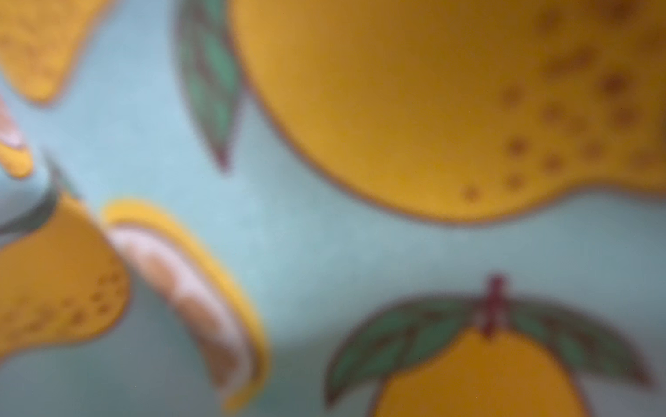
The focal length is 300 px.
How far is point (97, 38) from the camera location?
67 mm

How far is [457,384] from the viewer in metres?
0.061

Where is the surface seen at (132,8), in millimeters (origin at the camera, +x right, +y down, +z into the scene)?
(-38, -35, 59)

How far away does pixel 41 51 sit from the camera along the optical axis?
74mm

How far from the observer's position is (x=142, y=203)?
73 mm

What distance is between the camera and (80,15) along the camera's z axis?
0.228 ft

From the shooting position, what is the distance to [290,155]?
0.213ft

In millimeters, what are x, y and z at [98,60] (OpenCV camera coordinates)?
(-50, -29, 67)

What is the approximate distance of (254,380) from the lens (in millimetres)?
78

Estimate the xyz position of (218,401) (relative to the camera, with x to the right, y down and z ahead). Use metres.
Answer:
(-0.027, 0.043, 0.073)

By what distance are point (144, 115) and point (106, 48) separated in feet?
0.052

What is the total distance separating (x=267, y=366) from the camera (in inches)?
3.01

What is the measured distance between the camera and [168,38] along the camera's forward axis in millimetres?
58
